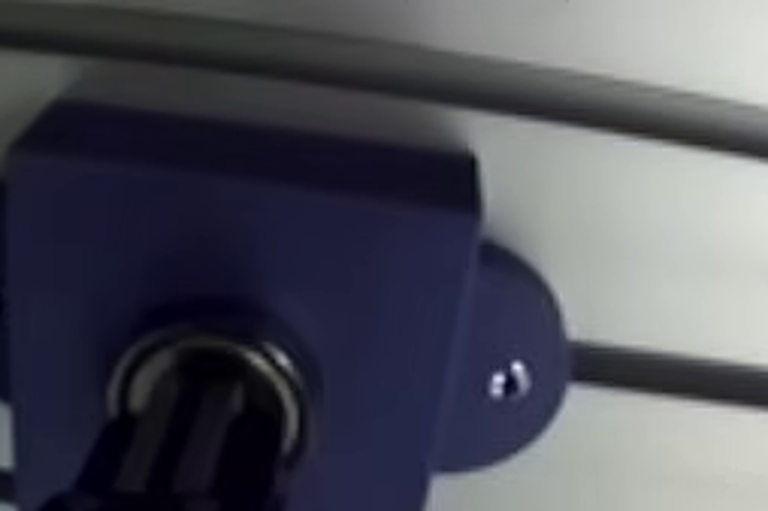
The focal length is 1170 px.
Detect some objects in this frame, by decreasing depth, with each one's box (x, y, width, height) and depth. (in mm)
metal screw: [487, 360, 45, 42]; 207 mm
metal ring: [109, 327, 199, 133]; 179 mm

